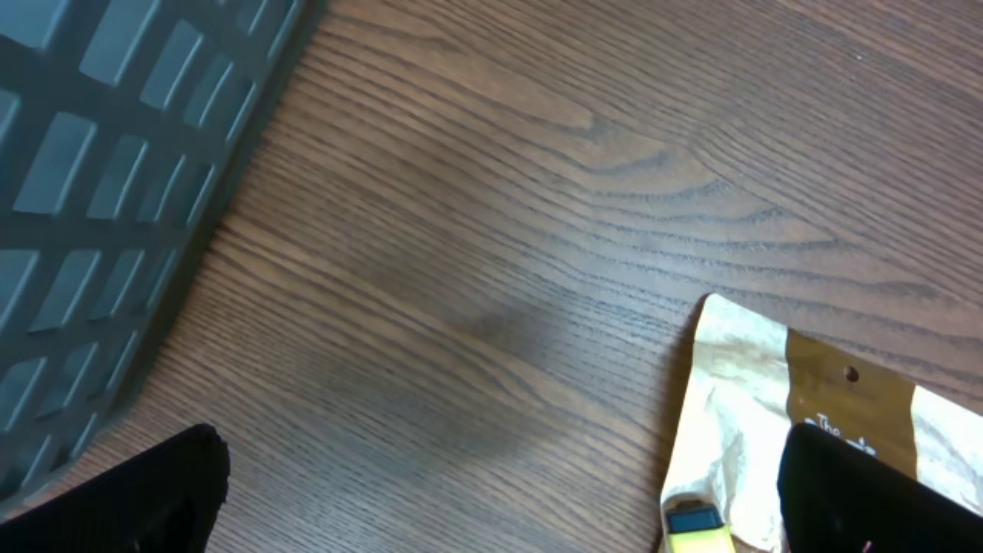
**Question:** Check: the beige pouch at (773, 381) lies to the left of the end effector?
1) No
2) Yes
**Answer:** 1

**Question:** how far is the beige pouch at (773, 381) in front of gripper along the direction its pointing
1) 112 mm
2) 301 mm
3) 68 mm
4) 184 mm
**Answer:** 1

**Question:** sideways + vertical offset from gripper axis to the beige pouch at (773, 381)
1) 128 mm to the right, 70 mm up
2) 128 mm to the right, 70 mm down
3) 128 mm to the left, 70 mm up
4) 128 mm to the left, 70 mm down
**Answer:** 2

